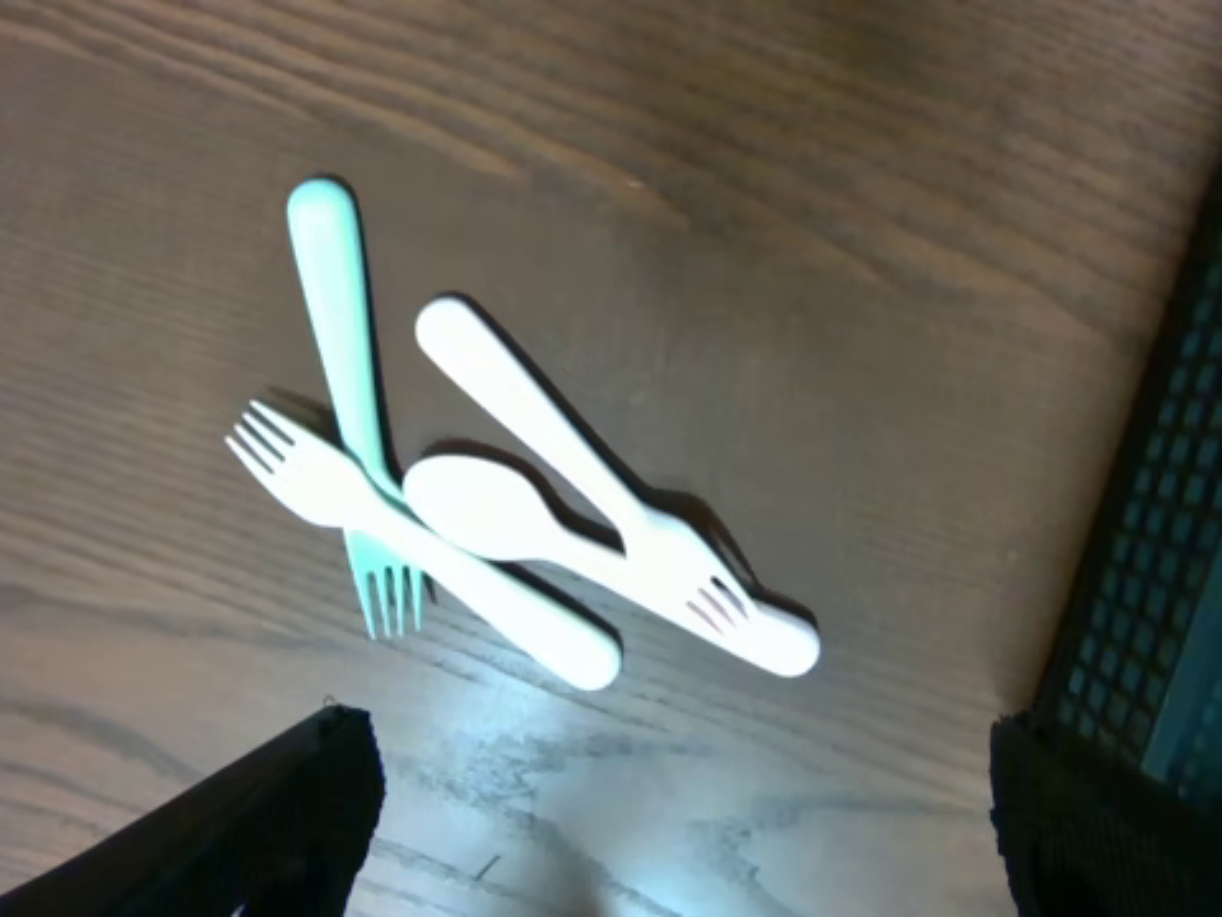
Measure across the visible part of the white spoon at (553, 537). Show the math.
Real span ~ 16.0 cm
Opposite edges: (409, 473), (818, 655)
Span in the image = sqrt((818 - 409)**2 + (655 - 473)**2) = 448 px
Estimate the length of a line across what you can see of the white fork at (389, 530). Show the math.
Real span ~ 16.1 cm
Opposite edges: (234, 427), (613, 680)
Span in the image = sqrt((613 - 234)**2 + (680 - 427)**2) = 456 px
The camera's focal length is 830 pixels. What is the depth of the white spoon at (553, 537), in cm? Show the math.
Distance from the camera = focal length * real span / span in the image = 830 * 16.0 / 448 = 29.6 cm
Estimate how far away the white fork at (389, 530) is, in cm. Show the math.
Distance from the camera = focal length * real span / span in the image = 830 * 16.1 / 456 = 29.3 cm
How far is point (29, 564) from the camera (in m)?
0.299
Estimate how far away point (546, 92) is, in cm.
29.0
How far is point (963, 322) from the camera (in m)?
0.301
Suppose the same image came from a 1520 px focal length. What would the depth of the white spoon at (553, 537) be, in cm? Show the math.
Distance from the camera = focal length * real span / span in the image = 1520 * 16.0 / 448 = 54.3 cm
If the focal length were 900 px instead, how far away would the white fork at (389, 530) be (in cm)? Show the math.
Distance from the camera = focal length * real span / span in the image = 900 * 16.1 / 456 = 31.8 cm
